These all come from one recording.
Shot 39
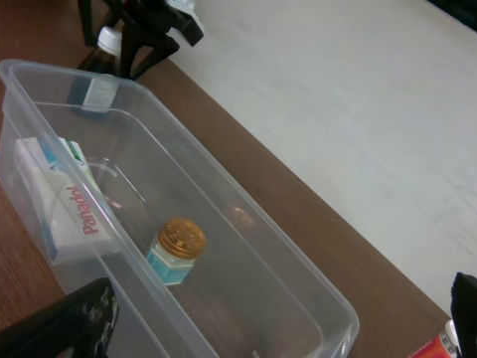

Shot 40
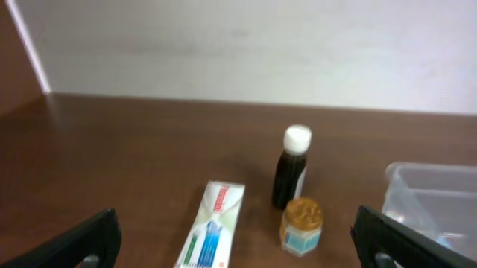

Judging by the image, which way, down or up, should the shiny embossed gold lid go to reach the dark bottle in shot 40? up
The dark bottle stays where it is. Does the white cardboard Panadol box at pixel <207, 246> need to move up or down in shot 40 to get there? up
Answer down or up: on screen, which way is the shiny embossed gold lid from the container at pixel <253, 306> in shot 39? up
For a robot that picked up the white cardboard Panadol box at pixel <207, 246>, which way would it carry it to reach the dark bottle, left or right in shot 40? right
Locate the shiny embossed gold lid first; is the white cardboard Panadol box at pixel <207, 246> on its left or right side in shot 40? left
